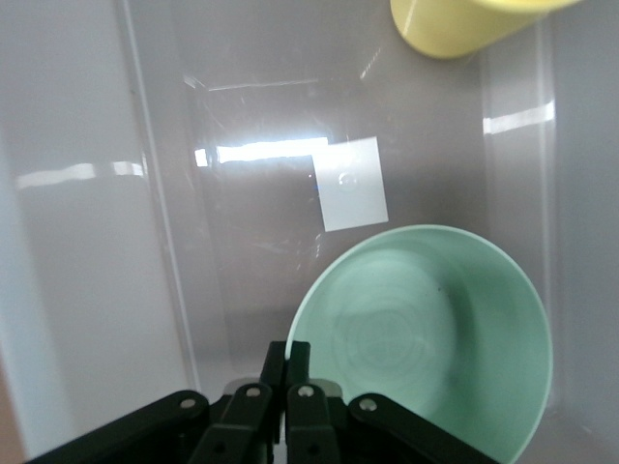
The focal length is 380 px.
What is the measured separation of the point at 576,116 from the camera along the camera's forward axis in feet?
0.643

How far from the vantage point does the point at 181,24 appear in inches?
7.75

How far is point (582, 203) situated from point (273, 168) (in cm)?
17.0

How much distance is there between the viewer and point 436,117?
199mm

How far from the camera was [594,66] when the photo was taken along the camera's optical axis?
192 millimetres

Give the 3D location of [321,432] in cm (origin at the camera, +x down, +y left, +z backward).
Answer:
(4.8, -0.2, -9.2)

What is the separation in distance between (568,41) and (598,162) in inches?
2.57

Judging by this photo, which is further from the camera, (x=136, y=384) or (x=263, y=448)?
(x=136, y=384)

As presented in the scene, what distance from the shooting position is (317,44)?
19.6 cm

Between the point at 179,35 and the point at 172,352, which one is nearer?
the point at 179,35

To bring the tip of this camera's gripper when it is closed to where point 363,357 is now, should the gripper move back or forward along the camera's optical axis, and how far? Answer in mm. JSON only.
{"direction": "forward", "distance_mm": 46}

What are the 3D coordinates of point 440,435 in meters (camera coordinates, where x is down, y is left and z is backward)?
(0.052, -0.033, -0.097)

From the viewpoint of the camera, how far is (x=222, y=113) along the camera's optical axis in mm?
203

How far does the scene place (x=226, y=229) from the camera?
213 millimetres

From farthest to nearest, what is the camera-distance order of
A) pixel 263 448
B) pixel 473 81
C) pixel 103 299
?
pixel 103 299 > pixel 473 81 > pixel 263 448

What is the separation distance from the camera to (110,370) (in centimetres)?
22.6

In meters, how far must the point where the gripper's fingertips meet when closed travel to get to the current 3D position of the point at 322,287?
0.050

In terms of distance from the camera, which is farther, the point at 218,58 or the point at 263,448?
the point at 218,58

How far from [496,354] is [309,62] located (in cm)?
17.7

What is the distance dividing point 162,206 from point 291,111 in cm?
8.9

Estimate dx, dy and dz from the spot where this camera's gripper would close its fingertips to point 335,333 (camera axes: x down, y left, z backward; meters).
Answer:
(-0.009, -0.023, -0.042)

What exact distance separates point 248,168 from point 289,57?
6.3cm

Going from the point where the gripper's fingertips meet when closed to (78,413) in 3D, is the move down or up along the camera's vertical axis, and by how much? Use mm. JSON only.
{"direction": "down", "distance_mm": 49}

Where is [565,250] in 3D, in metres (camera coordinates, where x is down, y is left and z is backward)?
(0.008, -0.141, -0.207)

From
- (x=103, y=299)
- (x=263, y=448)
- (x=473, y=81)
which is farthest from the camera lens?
(x=103, y=299)

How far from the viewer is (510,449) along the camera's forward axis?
157mm

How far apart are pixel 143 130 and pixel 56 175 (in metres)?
0.056
